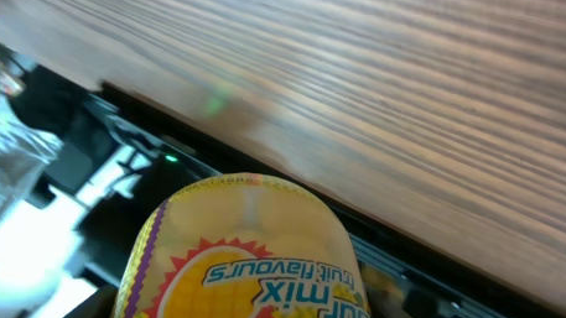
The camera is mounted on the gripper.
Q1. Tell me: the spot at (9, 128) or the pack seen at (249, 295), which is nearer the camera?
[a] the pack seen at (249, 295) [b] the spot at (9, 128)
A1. a

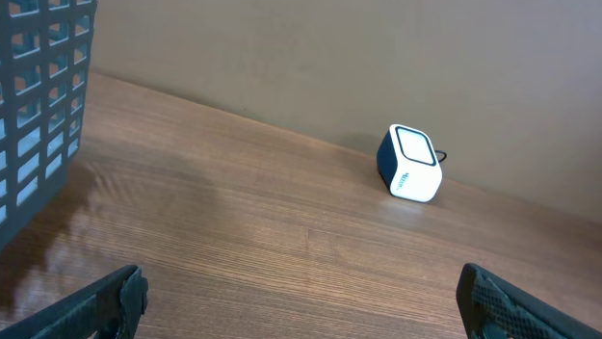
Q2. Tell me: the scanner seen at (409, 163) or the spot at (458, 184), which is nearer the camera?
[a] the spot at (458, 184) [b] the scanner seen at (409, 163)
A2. b

